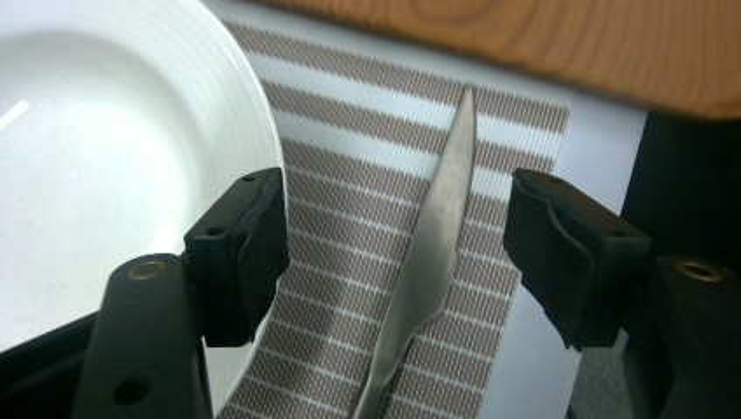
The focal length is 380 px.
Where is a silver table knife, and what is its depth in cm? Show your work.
Location: (441, 229)
Opposite edges: (407, 251), (453, 266)
Size in the image = √((453 − 407)² + (266 − 251)²) = 48 px
Physical size ≈ 2.0 cm
Depth = focal length × physical size / size in the image = 380 × 2.0 / 48 = 15.8 cm
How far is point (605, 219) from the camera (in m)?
0.078
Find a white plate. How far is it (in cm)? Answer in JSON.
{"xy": [90, 175], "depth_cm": 16.8}
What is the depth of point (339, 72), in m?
0.169
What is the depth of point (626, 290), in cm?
7.3
